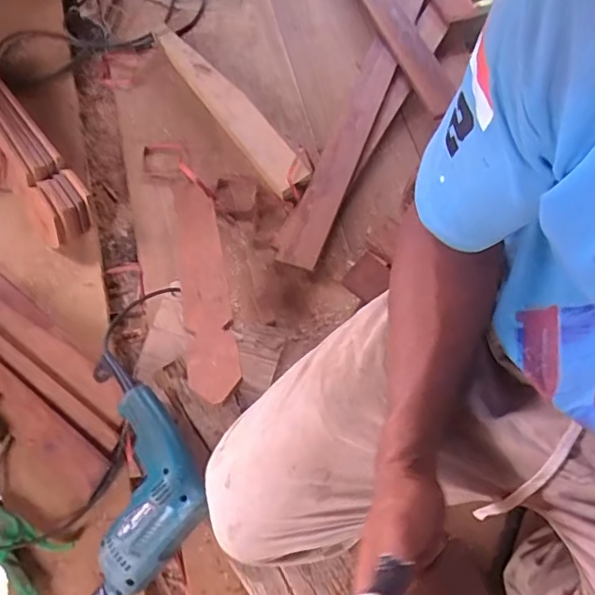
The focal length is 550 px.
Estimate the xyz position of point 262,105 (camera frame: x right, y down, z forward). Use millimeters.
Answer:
(-64, -349, 1006)

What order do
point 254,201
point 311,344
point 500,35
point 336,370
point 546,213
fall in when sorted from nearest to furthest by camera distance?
point 500,35, point 546,213, point 336,370, point 311,344, point 254,201

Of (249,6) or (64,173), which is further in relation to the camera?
(249,6)

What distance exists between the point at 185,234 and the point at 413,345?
1.659ft

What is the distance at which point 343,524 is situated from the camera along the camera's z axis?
1.696ft

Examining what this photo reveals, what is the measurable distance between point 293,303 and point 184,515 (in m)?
0.385

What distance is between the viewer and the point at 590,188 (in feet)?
0.956

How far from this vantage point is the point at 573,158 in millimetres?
282

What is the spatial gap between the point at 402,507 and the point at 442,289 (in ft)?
0.548

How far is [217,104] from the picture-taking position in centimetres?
94.9

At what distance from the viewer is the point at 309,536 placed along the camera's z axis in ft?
1.703

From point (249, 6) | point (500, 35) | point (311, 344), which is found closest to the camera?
point (500, 35)

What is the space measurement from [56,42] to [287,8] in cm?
42.7

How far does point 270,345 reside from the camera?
0.837 m

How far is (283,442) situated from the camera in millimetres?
509

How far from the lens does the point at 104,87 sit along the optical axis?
1040 millimetres

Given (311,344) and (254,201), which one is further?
(254,201)

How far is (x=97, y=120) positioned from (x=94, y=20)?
0.206 meters

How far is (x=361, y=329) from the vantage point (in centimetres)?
53.3

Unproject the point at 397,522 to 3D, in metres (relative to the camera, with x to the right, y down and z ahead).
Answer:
(0.065, 0.147, 0.361)

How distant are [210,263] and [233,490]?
37.3 centimetres

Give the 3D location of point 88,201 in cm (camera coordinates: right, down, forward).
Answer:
(-32.9, -15.1, 87.0)

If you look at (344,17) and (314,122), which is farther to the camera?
(344,17)
